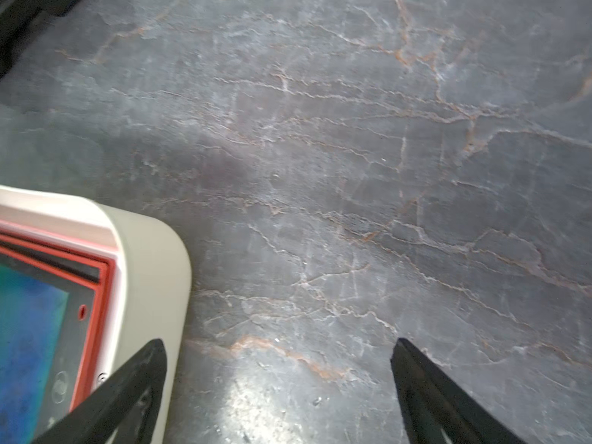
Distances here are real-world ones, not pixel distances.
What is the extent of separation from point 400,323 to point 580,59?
176 millimetres

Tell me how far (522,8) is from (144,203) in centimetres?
30.6

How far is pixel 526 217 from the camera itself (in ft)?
0.502

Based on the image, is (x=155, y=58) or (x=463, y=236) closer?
(x=463, y=236)

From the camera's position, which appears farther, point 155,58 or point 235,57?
point 155,58

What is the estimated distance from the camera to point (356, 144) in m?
0.180

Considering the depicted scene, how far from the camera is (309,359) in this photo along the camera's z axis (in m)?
0.174

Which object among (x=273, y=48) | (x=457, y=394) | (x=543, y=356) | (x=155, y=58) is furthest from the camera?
(x=155, y=58)

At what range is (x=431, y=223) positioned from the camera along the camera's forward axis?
16.4 cm

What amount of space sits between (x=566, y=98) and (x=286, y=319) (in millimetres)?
209

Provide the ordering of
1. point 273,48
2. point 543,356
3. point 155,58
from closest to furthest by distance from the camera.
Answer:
1. point 543,356
2. point 273,48
3. point 155,58

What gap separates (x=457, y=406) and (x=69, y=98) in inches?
15.67

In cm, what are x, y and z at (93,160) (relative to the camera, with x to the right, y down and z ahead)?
(-20.8, -5.9, 24.6)

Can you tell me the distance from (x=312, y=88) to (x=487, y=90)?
112 millimetres

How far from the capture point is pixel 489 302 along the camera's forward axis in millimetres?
153

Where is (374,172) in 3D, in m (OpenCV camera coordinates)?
(0.052, -0.031, 0.175)

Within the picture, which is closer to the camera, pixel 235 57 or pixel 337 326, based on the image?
pixel 337 326

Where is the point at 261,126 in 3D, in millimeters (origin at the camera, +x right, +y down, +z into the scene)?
(-28, -72, 201)

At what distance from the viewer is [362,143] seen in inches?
7.05

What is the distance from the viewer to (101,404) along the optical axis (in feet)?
0.208

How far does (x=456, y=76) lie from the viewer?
17.0 cm

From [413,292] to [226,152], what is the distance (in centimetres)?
16.6

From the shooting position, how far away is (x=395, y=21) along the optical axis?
0.604 ft
